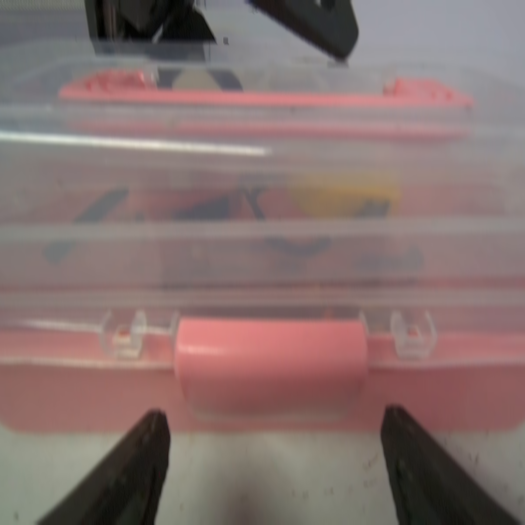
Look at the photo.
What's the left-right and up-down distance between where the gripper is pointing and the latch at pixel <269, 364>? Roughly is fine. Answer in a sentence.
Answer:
The lateral and vertical move bringing the gripper in line with the latch at pixel <269, 364> is 2 millimetres to the left and 29 millimetres up.
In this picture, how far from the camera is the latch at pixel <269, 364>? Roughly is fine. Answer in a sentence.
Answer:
The latch at pixel <269, 364> is at a depth of 80 millimetres.
